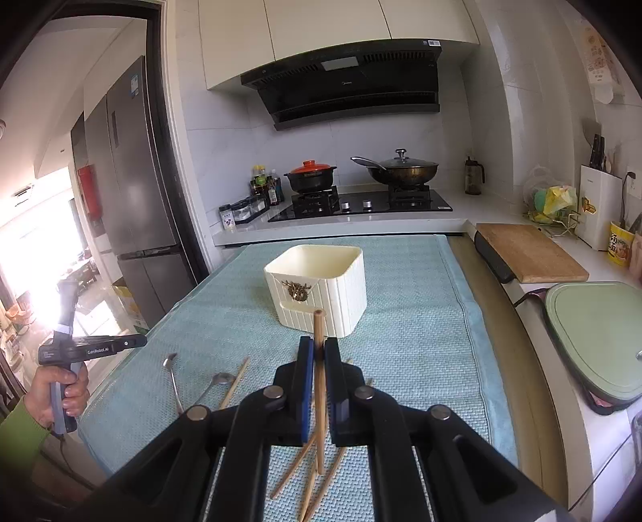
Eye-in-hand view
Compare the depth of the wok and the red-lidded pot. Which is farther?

the red-lidded pot

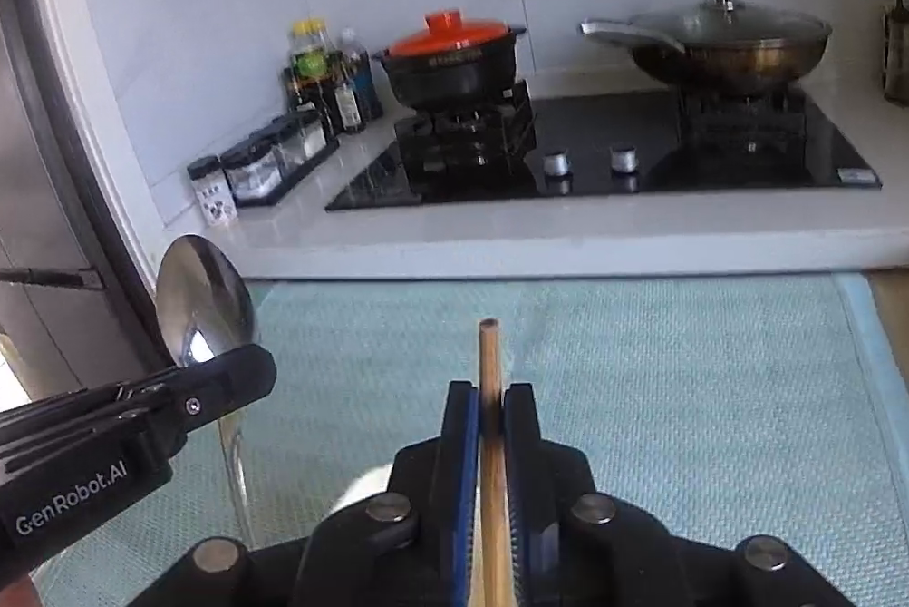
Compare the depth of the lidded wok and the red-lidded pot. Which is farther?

the red-lidded pot

